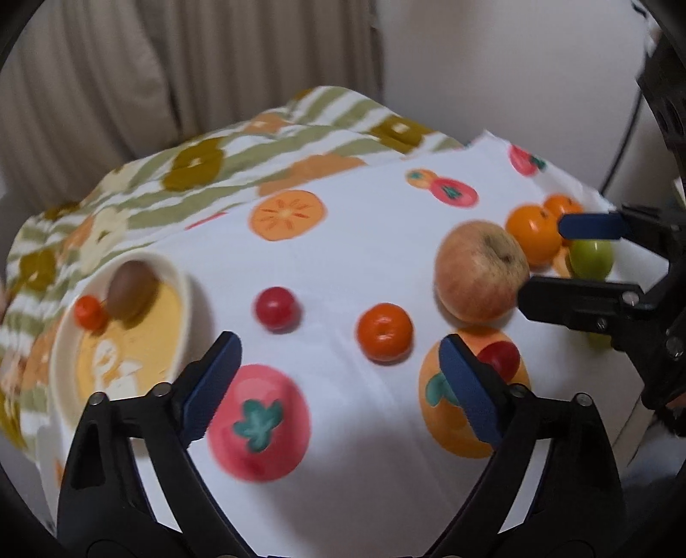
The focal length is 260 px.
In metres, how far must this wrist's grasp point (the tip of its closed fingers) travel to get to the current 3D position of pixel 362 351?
0.053

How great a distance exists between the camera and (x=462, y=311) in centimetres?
15.7

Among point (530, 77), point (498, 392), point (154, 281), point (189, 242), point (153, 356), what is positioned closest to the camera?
point (498, 392)

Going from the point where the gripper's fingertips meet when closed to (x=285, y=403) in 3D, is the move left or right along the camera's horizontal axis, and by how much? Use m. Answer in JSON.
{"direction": "left", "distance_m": 0.036}

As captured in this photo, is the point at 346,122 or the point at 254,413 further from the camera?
the point at 346,122

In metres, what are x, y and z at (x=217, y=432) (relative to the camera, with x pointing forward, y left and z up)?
(0.138, 0.083, -0.115)

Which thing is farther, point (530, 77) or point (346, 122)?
point (346, 122)

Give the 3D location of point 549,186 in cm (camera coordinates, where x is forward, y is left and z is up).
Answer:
(26.5, -28.3, 10.4)

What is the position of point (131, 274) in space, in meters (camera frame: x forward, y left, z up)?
(0.186, 0.192, -0.010)

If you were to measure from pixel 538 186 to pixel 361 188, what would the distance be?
256mm

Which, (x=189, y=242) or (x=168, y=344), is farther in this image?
(x=189, y=242)

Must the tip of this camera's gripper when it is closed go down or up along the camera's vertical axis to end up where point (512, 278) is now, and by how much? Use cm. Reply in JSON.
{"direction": "up", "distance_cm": 2.5}

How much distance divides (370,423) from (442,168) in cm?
31.4

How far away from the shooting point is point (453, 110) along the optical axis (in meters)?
0.861

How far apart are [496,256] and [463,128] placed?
973mm

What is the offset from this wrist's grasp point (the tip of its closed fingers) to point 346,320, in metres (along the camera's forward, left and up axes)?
(0.061, -0.004, -0.008)

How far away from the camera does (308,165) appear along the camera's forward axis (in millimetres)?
675

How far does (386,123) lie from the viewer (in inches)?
32.16

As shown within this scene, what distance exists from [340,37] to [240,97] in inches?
22.78

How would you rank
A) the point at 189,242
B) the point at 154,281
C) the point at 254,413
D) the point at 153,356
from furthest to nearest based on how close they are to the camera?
the point at 189,242 > the point at 154,281 > the point at 153,356 > the point at 254,413

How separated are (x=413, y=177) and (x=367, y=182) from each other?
0.059 meters

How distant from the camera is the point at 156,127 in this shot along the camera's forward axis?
0.795 meters

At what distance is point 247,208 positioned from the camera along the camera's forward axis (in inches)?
11.58

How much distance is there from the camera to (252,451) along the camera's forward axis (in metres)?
0.131

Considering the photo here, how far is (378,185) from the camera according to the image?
303mm

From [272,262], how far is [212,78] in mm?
1150

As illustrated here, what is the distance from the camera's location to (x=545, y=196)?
0.274m
